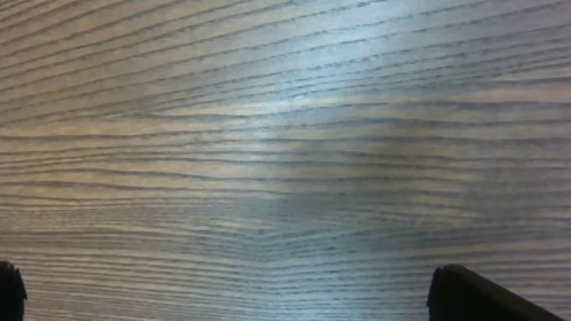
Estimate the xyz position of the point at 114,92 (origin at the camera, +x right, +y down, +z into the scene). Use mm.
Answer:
(-105, -41, 255)

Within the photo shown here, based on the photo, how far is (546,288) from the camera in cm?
23.5

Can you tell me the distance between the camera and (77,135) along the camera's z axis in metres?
0.264

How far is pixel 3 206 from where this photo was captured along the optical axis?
0.283 meters

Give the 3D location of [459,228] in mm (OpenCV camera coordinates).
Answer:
(86, 34, 237)

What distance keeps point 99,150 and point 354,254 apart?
0.541 feet

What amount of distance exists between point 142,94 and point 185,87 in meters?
0.028

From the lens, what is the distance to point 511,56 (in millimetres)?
219

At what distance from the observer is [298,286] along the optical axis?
25.6 cm

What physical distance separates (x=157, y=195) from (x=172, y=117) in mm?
50

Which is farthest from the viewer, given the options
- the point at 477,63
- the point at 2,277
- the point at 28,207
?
the point at 28,207

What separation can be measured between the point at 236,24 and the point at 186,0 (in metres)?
0.033

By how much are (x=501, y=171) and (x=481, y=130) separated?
0.88 inches

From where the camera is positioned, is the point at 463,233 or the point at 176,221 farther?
the point at 176,221

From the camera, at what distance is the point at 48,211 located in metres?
0.277

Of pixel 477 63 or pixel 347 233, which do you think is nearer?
pixel 477 63

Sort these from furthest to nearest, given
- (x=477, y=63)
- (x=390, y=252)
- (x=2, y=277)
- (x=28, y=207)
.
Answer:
(x=28, y=207), (x=390, y=252), (x=477, y=63), (x=2, y=277)

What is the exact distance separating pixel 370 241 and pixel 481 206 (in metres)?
0.057

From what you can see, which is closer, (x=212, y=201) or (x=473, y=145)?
(x=473, y=145)

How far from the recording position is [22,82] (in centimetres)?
26.4

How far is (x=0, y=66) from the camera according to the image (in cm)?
26.5

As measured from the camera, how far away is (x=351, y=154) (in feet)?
0.783

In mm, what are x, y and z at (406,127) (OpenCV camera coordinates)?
(61, -17, 232)
